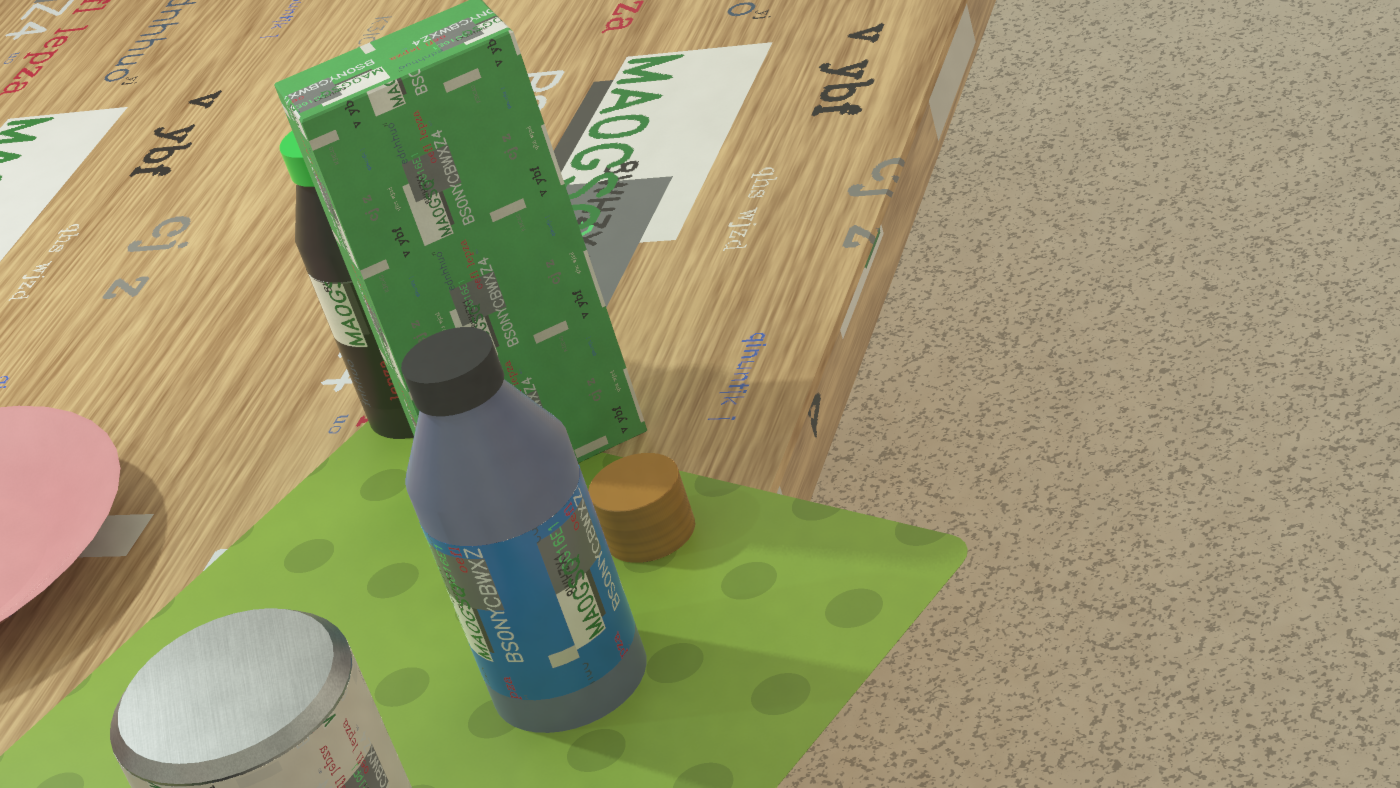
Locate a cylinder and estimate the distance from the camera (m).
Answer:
(642,507), 0.931 m

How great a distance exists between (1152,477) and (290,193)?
85.8 centimetres

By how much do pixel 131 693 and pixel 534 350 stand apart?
0.826ft

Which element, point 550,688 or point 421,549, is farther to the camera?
point 421,549

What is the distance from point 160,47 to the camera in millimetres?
1438

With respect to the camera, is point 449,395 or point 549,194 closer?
point 449,395

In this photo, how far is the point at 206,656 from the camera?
2.553 feet

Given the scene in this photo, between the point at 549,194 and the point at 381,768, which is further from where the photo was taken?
the point at 549,194

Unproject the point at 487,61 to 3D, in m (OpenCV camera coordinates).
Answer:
(-0.074, -0.116, 0.917)

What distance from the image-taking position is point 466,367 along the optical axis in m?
0.82

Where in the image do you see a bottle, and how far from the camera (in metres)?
[517,540], 0.837 metres

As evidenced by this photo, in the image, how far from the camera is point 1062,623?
1.81 m

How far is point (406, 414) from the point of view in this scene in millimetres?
1008

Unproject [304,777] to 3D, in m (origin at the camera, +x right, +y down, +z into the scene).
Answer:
(-0.112, 0.109, 0.746)

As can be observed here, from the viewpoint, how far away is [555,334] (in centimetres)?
97.7

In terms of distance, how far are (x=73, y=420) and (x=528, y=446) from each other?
327mm

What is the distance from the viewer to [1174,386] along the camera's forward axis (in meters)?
2.00

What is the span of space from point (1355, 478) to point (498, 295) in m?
1.05

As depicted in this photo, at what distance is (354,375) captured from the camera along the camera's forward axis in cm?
104.4
